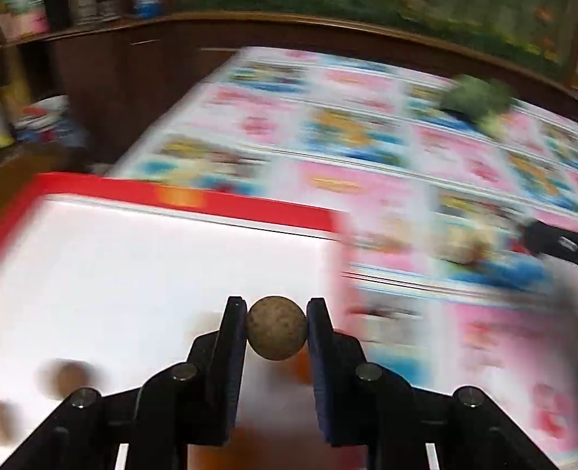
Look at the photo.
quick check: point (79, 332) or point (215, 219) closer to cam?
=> The nearer one is point (79, 332).
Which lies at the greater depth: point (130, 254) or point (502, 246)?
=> Point (502, 246) is deeper.
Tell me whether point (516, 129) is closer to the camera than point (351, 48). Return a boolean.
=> true
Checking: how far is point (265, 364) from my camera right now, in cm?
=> About 18.4cm.
